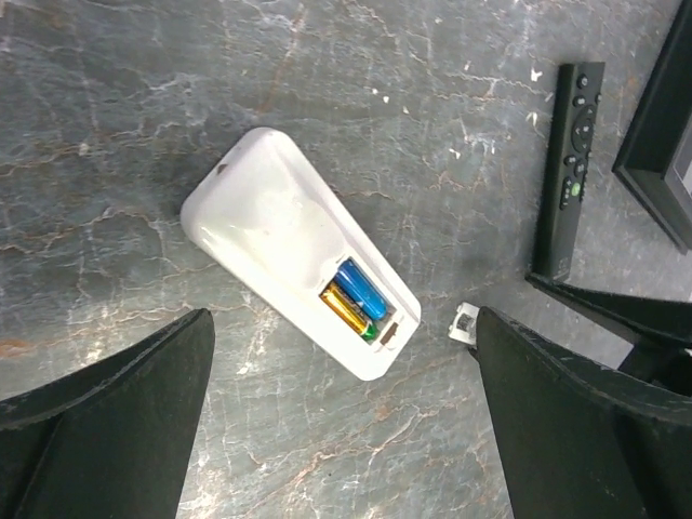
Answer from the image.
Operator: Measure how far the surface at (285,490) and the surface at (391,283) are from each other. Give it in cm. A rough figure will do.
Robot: 12 cm
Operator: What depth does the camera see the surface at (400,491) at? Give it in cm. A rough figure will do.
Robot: 31 cm
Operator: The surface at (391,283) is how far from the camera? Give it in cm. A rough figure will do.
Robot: 21 cm
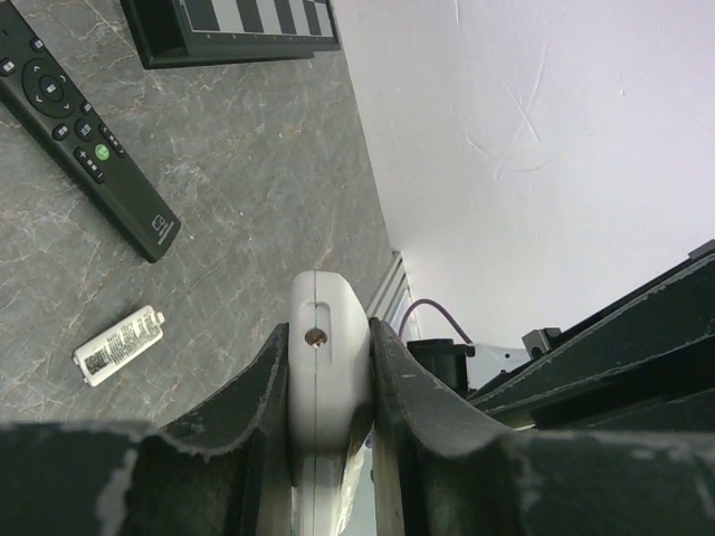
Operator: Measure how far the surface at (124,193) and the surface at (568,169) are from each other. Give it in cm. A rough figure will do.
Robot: 66 cm
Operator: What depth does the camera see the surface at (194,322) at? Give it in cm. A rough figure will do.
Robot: 35 cm
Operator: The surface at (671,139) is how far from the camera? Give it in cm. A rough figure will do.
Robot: 69 cm
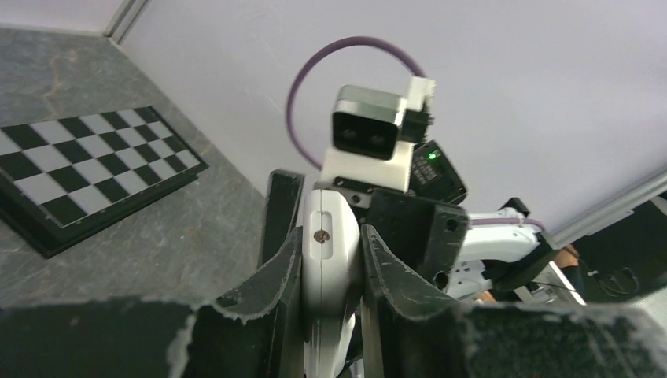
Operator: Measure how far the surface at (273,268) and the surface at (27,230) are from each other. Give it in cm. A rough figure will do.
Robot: 44 cm
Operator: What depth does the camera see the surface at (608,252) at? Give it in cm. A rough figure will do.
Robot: 90 cm
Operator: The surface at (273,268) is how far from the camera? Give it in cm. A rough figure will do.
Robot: 10 cm
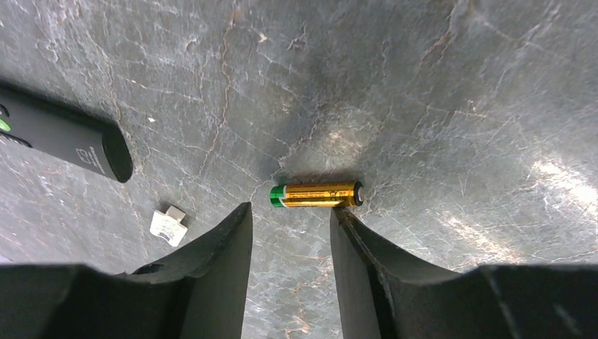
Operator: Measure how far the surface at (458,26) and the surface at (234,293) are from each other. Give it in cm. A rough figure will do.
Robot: 10 cm
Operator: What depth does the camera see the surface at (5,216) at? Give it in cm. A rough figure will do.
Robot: 37 cm
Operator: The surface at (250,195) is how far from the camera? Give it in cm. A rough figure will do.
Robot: 17 cm
